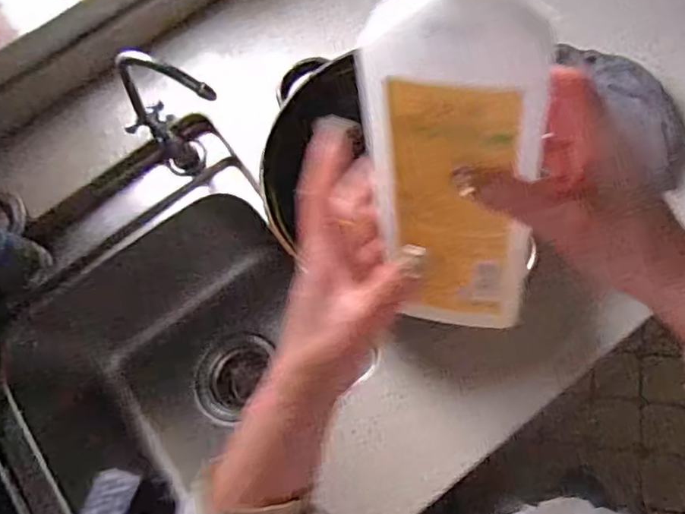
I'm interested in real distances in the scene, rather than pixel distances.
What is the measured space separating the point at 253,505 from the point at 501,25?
26.6 centimetres

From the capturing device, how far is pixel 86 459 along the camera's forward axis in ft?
2.374

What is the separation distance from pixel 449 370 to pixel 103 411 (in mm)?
428

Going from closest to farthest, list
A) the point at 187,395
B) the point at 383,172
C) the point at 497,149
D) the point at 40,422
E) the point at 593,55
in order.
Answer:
the point at 497,149 < the point at 383,172 < the point at 593,55 < the point at 40,422 < the point at 187,395

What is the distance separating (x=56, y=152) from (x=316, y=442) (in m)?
0.509

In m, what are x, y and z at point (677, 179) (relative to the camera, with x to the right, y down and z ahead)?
(0.325, -0.075, 0.527)

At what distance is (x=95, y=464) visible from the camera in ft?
2.390

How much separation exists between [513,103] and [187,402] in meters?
0.655

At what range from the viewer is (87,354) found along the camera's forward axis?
0.735 metres

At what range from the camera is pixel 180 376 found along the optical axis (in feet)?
2.612

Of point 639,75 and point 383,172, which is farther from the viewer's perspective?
point 639,75

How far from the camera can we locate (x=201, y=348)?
0.812m

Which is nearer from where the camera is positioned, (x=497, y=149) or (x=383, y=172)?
(x=497, y=149)

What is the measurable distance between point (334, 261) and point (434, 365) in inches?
8.97

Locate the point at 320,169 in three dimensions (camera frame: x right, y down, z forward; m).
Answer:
(-0.009, -0.050, 0.345)

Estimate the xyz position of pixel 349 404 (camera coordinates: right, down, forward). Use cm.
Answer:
(1.1, 12.6, 52.3)

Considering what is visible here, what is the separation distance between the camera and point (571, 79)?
28.0 cm

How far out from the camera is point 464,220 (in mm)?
305

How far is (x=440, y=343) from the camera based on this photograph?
525mm

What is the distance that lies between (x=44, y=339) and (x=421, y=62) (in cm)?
59.0

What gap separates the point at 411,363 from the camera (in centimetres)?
52.7

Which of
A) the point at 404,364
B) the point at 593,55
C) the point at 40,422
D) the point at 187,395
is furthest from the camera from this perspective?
the point at 187,395

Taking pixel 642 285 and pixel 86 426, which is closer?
pixel 642 285
